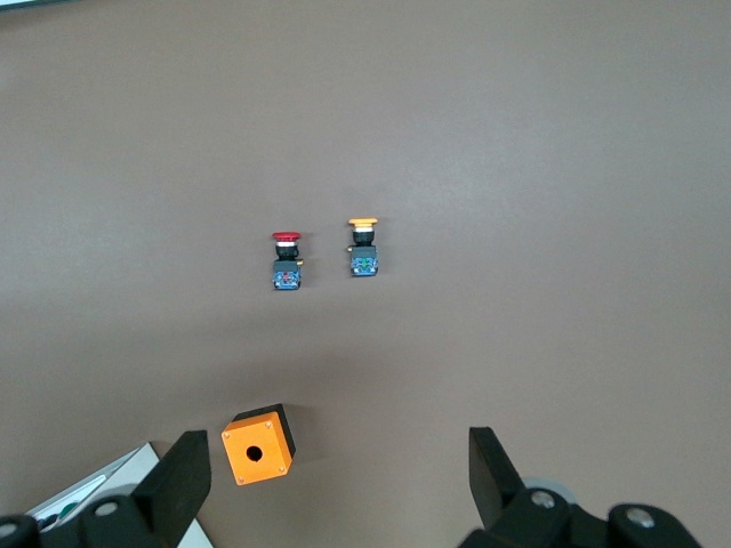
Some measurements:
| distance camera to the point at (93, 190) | 62.2 centimetres |
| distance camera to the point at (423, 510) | 65.5 centimetres |
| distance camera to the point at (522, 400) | 63.3 centimetres |
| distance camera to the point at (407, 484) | 65.2 centimetres |
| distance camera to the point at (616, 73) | 58.3 centimetres |
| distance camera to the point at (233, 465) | 59.0 centimetres |
